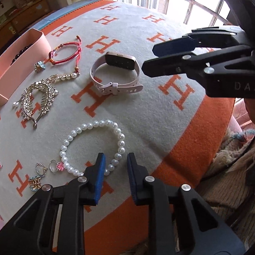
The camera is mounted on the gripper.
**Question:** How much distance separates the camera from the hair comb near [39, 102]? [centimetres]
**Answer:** 14.6 cm

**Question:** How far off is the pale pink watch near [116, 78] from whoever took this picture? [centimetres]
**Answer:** 15.8 cm

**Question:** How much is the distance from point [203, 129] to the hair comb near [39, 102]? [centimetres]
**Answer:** 24.5 cm

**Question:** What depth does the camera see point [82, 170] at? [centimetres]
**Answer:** 12.8 cm

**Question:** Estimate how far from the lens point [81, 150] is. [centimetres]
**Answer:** 13.4 cm

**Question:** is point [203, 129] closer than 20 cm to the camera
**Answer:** yes

